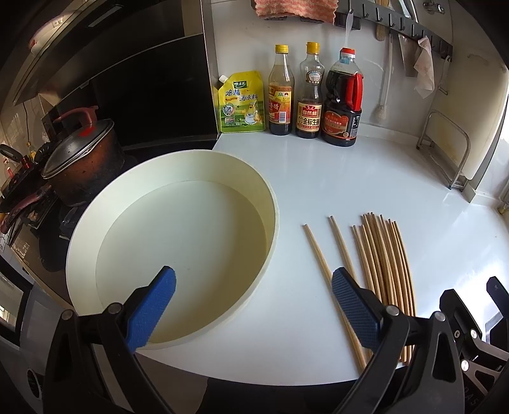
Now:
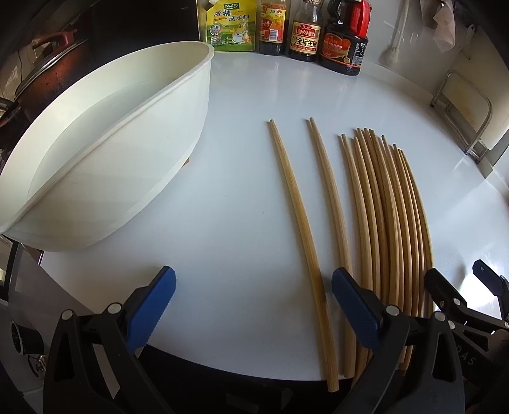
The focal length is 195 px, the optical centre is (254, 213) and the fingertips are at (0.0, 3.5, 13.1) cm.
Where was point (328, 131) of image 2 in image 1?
[343, 224]
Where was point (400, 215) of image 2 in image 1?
[395, 281]
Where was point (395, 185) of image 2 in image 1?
[391, 258]
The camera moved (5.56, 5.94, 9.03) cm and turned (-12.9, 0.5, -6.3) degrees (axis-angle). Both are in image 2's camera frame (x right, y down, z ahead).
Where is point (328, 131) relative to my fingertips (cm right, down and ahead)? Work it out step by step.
Same point in image 1: (343, 224)
Lens distortion: too large to triangulate
Depth by eye ≈ 18.9 cm
Right of the camera ≈ 8.2 cm
Down from the camera ≈ -9.0 cm
Offset = (right, down, depth) − fingertips = (8.2, -9.0, 18.9) − (0.0, 3.5, 13.1) = (8.2, -12.5, 5.8) cm
Between the fingers? no
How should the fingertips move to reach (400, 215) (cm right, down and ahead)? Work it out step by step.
Same point in image 1: (395, 281)
Lens distortion: too large to triangulate
Depth by eye ≈ 13.8 cm
Right of the camera ≈ 13.1 cm
Down from the camera ≈ 0.2 cm
Offset = (right, down, depth) − fingertips = (13.1, 0.2, 13.8) − (0.0, 3.5, 13.1) = (13.1, -3.3, 0.7) cm
Between the fingers? no
